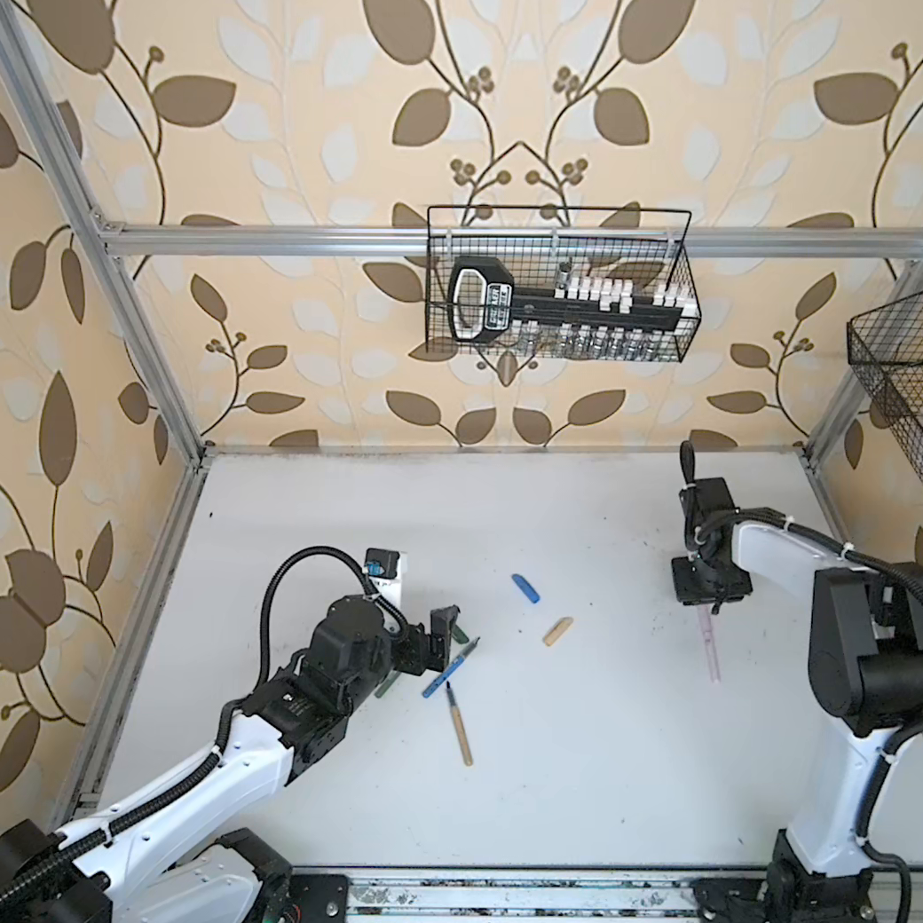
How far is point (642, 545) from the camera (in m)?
1.09
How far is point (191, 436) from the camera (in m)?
1.22
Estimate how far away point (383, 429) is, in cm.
122.1
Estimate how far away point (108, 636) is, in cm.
100.3
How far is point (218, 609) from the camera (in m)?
1.01
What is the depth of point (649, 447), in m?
1.26
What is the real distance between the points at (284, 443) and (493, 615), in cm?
55.0
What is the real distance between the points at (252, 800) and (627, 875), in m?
0.48
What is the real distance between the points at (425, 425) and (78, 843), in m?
0.90
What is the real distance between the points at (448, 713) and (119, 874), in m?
0.52
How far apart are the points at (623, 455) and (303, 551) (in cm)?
70.3
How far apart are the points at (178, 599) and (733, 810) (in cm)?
86.4
